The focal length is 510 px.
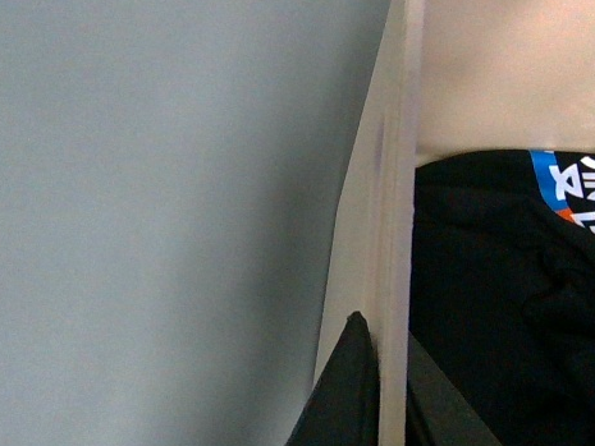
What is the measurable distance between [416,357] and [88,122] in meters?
0.314

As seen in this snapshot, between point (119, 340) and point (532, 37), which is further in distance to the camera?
point (119, 340)

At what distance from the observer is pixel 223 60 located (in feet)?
1.133

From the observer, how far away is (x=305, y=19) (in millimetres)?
350

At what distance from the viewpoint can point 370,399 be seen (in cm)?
7.3

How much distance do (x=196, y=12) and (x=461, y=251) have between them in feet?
0.776

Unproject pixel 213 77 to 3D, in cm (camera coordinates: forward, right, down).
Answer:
(34.3, -5.6, -9.7)

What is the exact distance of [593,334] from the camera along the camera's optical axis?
10.00 inches

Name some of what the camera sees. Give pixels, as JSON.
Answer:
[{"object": "thin wall", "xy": [394, 176]}]

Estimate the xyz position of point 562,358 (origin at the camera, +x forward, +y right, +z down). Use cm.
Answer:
(24.9, 13.4, 6.8)

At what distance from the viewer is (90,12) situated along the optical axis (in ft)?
1.151

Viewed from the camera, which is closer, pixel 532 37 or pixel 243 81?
pixel 532 37

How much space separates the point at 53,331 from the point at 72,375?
0.096ft

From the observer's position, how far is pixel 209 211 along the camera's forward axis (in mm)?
328

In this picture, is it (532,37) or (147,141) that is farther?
(147,141)

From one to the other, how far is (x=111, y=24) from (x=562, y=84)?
0.926ft

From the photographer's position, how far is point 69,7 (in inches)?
13.84

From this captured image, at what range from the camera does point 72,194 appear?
1.086 ft
